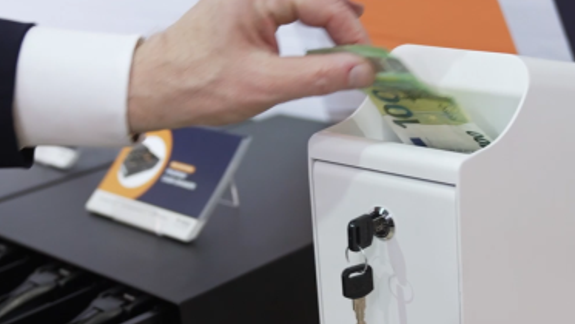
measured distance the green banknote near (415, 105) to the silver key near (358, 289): 11.9 centimetres
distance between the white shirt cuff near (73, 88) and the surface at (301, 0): 15.6 centimetres
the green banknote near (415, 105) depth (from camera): 81.5 centimetres
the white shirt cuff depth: 82.3 centimetres
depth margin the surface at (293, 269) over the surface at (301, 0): 24.3 centimetres
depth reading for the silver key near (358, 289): 81.4 centimetres
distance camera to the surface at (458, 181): 76.9 centimetres
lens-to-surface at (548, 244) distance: 85.3 centimetres
